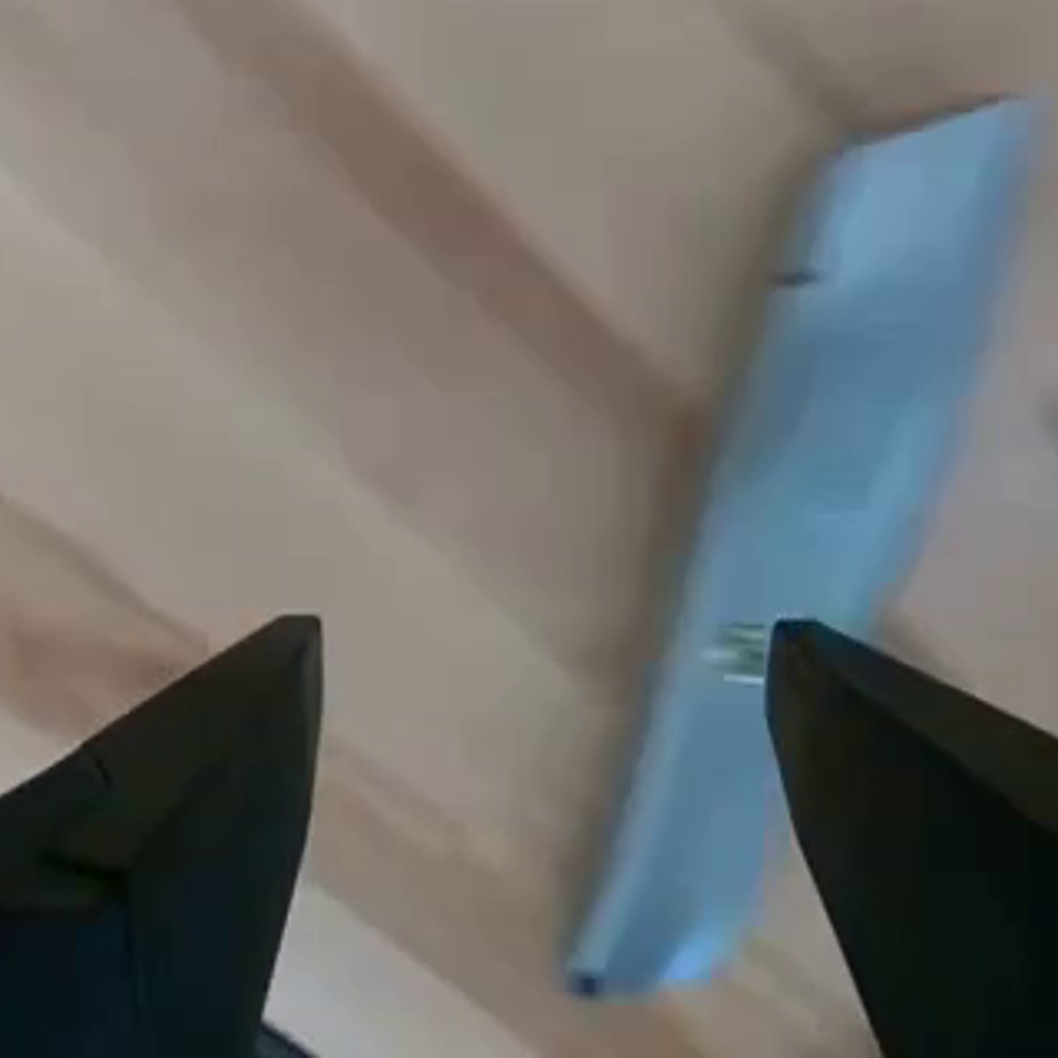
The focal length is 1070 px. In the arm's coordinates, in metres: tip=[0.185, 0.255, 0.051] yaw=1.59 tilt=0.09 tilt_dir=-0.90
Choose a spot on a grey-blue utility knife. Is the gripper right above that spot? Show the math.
Grey-blue utility knife: at (795, 543)
Where the gripper would land: (547, 433)
Offset right in the image: about 0.037 m
Offset up in the image: about -0.012 m
Image right, in the arm's axes = (cos(yaw), sin(yaw)) = (cos(1.59), sin(1.59)) = (-0.019, 1.000)
Image up, in the arm's axes = (-sin(yaw), cos(yaw)) = (-1.000, -0.019)
Move = offset right * image right + offset up * image up = 0.037 * (-0.019, 1.000) + (-0.012) * (-1.000, -0.019) = (0.011, 0.037) m
Target = tip + move = (0.185, 0.255) + (0.011, 0.037) = (0.196, 0.292) m
Distance to move = sqrt(0.011^2 + 0.037^2) = 0.039 m
Lined up (within 0.02 m)? 0.039 >= 0.02, so no
